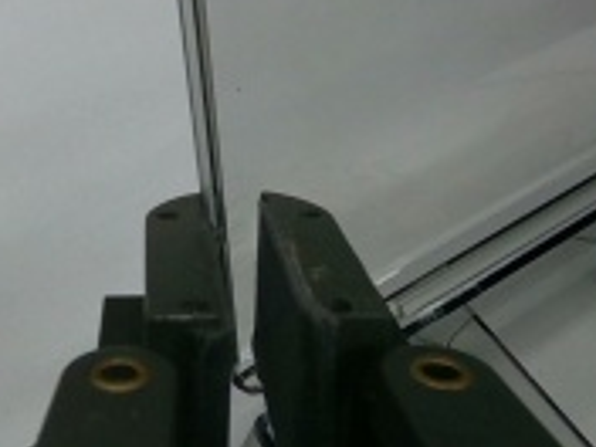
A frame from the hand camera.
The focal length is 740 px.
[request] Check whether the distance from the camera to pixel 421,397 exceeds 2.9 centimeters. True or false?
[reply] True
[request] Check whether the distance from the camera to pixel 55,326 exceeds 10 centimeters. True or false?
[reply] True
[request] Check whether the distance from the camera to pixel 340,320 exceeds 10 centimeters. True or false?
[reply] False
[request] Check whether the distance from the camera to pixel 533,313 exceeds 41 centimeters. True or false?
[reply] False
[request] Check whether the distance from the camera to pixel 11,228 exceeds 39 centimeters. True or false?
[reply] False
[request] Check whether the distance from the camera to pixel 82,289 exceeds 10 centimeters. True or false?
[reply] True
